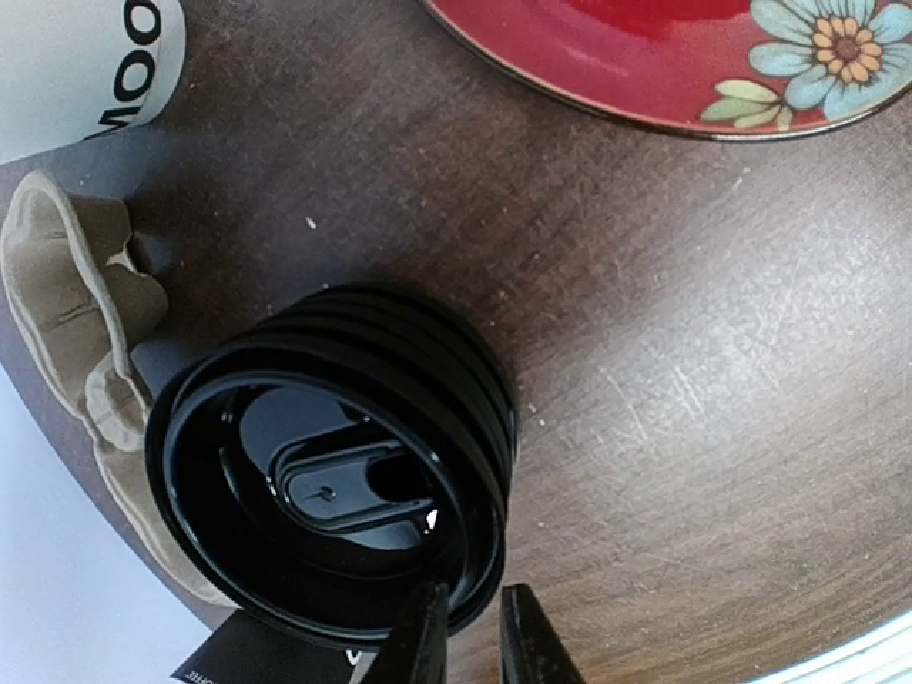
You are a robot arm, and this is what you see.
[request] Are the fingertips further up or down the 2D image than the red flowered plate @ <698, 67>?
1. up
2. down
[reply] 2. down
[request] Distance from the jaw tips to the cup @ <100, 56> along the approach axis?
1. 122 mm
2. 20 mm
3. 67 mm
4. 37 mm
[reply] 3. 67 mm
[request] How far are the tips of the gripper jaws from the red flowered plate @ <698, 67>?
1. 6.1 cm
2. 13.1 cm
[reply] 2. 13.1 cm
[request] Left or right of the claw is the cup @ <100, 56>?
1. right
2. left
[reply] 2. left
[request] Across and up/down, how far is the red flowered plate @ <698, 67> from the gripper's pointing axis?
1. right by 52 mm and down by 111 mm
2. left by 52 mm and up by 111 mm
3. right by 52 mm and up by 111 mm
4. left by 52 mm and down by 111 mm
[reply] 3. right by 52 mm and up by 111 mm
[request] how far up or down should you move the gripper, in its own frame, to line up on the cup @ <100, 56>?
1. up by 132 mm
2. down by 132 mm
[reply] 1. up by 132 mm
